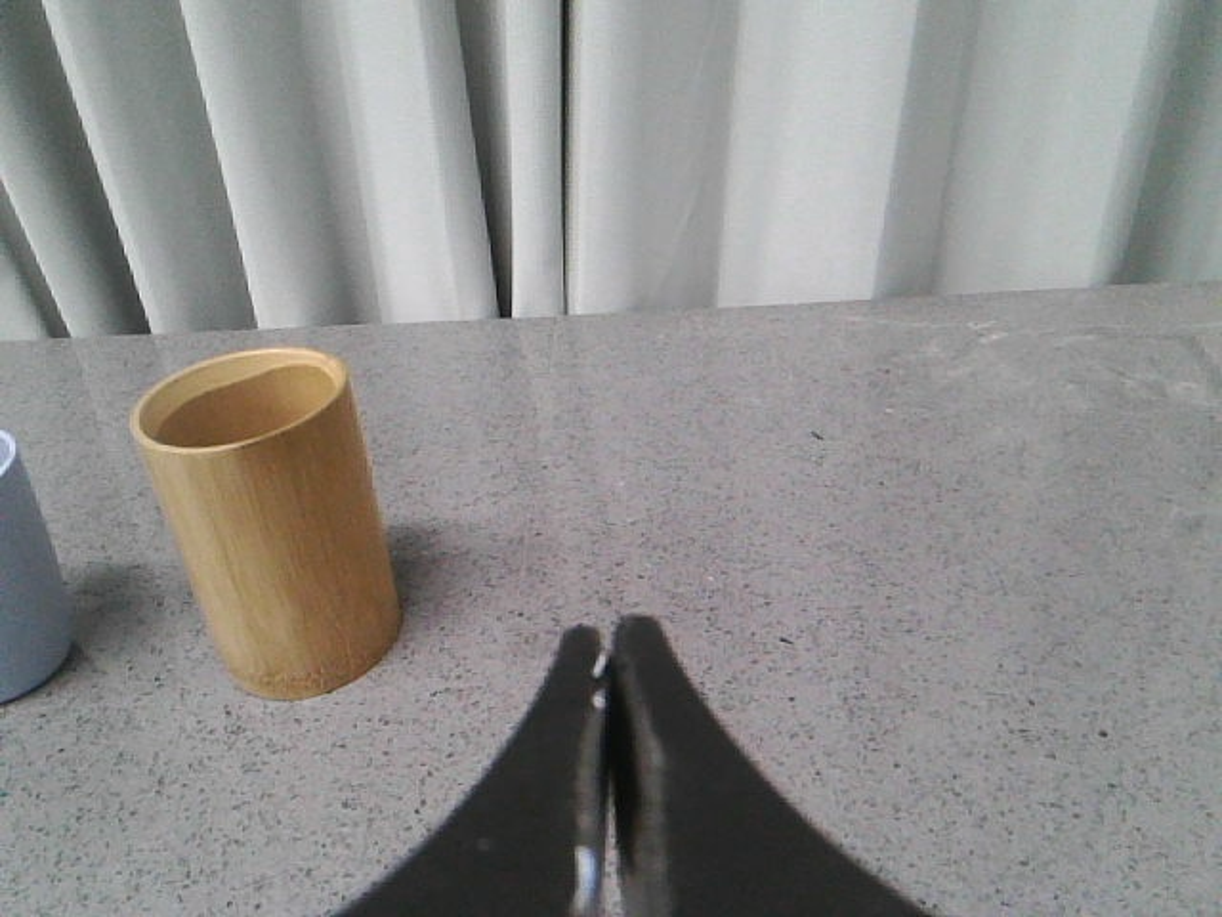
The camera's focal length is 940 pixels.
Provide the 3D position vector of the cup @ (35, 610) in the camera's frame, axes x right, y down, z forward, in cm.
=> (-24.2, 7.4, 40.4)
